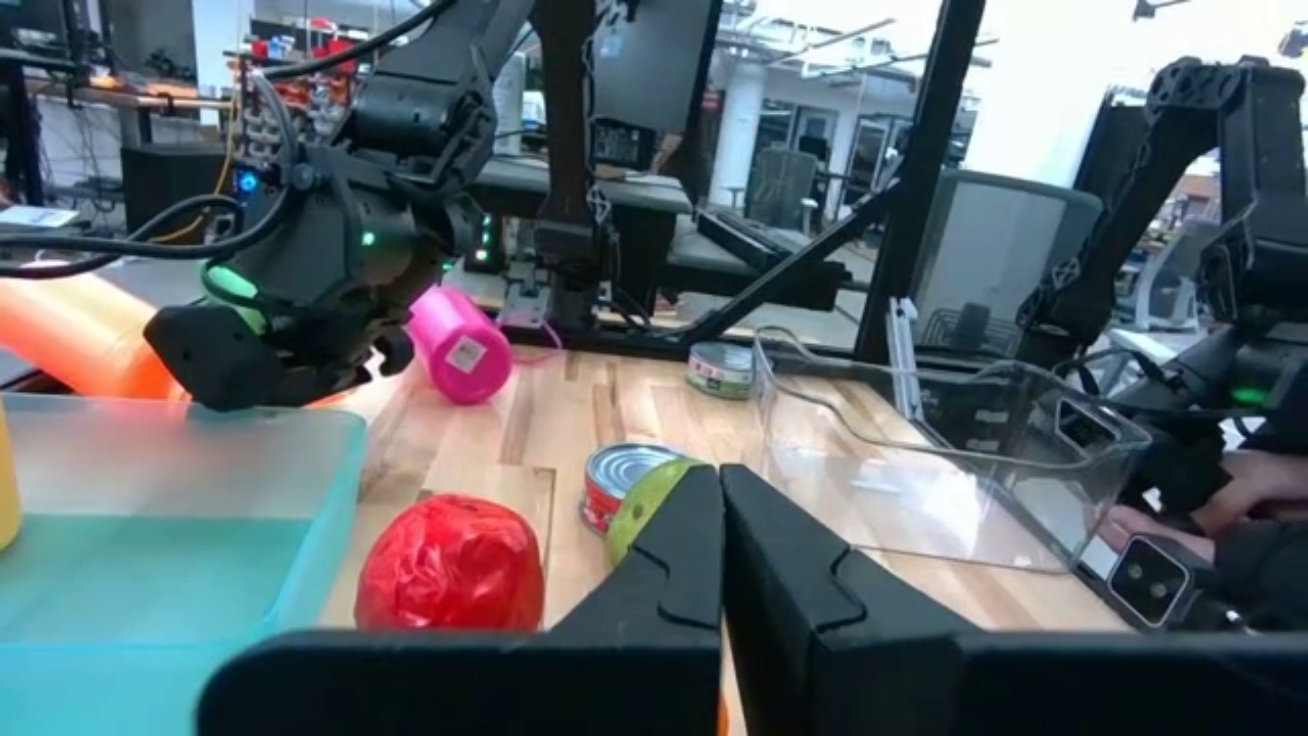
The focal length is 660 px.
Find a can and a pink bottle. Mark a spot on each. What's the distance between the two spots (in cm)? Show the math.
Can: pixel (620, 463), depth ≈ 44.6 cm
Pink bottle: pixel (460, 344), depth ≈ 54.8 cm
Gap in the image plane ≈ 16.2 cm
Depth gap = 54.8 - 44.6 = 10.2 cm
Distance = sqrt(gap in the image plane^2 + depth gap^2) = sqrt(16.2^2 + 10.2^2) = 19.1 cm
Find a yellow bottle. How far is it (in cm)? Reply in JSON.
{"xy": [11, 514], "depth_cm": 33.0}
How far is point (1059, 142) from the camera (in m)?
3.986
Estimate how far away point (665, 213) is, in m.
1.073
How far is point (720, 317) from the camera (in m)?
0.788
